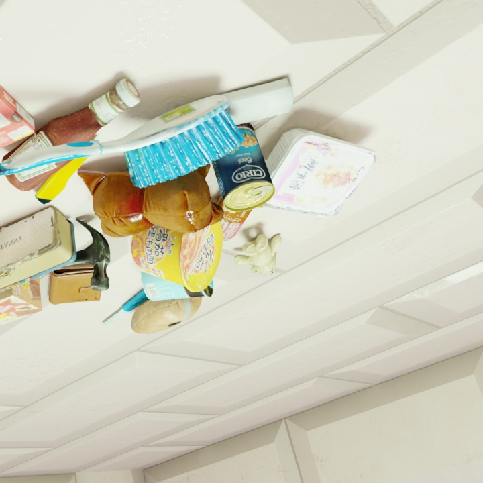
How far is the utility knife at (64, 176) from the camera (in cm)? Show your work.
Opposite edges: (39, 201), (84, 156)
True size across the view ≈ 9.3 cm
Apparent size = √((84 − 39)² + (201 − 156)²) = 64 px
Focal length ≈ 620 px
Distance from the camera = focal length × true size / apparent size = 620 × 9.3 / 64 = 90.1 cm
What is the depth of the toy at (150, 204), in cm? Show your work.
Opposite edges: (94, 213), (221, 208)
True size across the view ≈ 18.7 cm
Apparent size = √((221 − 94)² + (213 − 208)²) = 127 px
Distance from the camera = focal length × true size / apparent size = 620 × 18.7 / 127 = 91.3 cm
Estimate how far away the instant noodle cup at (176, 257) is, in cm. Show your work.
Opposite edges: (131, 255), (221, 255)
True size across the view ≈ 14.9 cm
Apparent size = 221 − 131 = 90 px
Distance from the camera = focal length × true size / apparent size = 620 × 14.9 / 90 = 102.6 cm
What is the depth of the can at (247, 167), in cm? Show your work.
Opposite edges: (238, 125), (265, 203)
True size across the view ≈ 11.8 cm
Apparent size = √((265 − 238)² + (203 − 125)²) = 83 px
Distance from the camera = focal length × true size / apparent size = 620 × 11.8 / 83 = 88.1 cm
